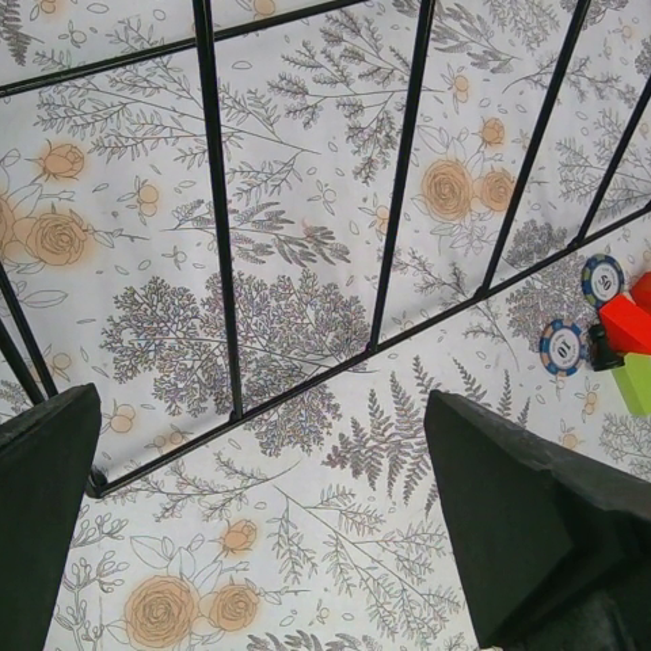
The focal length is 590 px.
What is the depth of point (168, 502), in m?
0.312
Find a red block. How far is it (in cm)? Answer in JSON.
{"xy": [638, 332], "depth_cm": 40.4}
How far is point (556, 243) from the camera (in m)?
0.408
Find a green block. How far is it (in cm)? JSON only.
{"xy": [638, 376], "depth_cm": 41.7}
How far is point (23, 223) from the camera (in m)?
0.288
